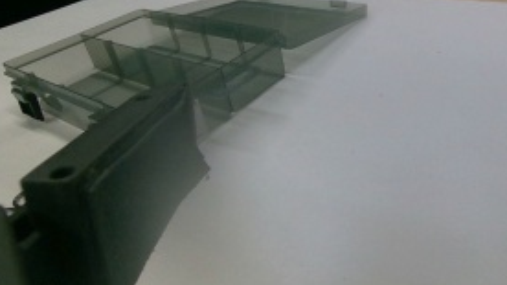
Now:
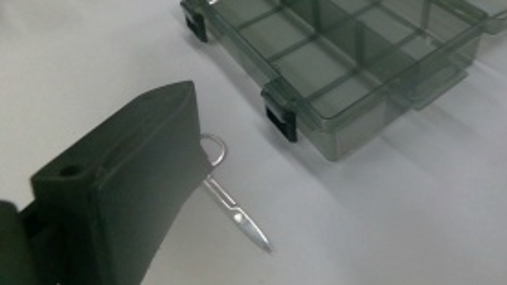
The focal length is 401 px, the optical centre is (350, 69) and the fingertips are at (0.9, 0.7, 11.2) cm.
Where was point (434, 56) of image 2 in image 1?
[234, 64]
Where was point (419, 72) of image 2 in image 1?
[224, 78]
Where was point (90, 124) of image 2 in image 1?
out of view
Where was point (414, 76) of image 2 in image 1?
[218, 80]
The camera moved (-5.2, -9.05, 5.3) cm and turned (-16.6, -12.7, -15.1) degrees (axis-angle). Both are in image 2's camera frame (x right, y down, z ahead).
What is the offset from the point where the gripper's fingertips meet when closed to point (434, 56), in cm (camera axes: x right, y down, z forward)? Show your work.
Match in image 1: (234, 64)
Lens distortion: small
Without the rotation = (234, 64) rotated by (16.6, 12.7, 15.1) degrees = (343, -72)
Disparity in y = -72 - 56 = -128 px
Pixels from centre = -72 - 69 = -141 px
Depth = (focal length * move down - pixels from centre * move ahead) / disparity = (401 * (-9.05) - (-141) * 5.3) / (-128) = (-3629.05 - (-747.3)) / (-128) = -2881.75 / (-128) = 22.5 cm
Right of the camera = (x - centre x) * depth / focal length = (434 - 350) * 22.5 / 401 = 4.7 cm
Down from the camera = (y - centre y) * depth / focal length = (56 - 69) * 22.5 / 401 = -0.7 cm
From the fingertips = (right, down, depth) - fingertips = (4.7, -0.7, 22.5) - (0.9, 0.7, 11.2) = (3.8, -1.4, 11.3) cm
If I closed now, would that point be between the fingertips? no
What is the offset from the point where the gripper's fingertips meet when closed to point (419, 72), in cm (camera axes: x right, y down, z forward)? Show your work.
Match in image 1: (224, 78)
Lens distortion: small
Without the rotation = (224, 78) rotated by (16.6, 12.7, 15.1) degrees = (330, -60)
Disparity in y = -60 - 72 = -132 px
Pixels from centre = -60 - 69 = -129 px
Depth = (focal length * move down - pixels from centre * move ahead) / disparity = (401 * (-9.05) - (-129) * 5.3) / (-132) = (-3629.05 - (-683.7)) / (-132) = -2945.35 / (-132) = 22.3 cm
Right of the camera = (x - centre x) * depth / focal length = (419 - 350) * 22.3 / 401 = 3.8 cm
Down from the camera = (y - centre y) * depth / focal length = (72 - 69) * 22.3 / 401 = 0.2 cm
From the fingertips = (right, down, depth) - fingertips = (3.8, 0.2, 22.3) - (0.9, 0.7, 11.2) = (2.9, -0.5, 11.1) cm
If I closed now, would that point be between the fingertips? no
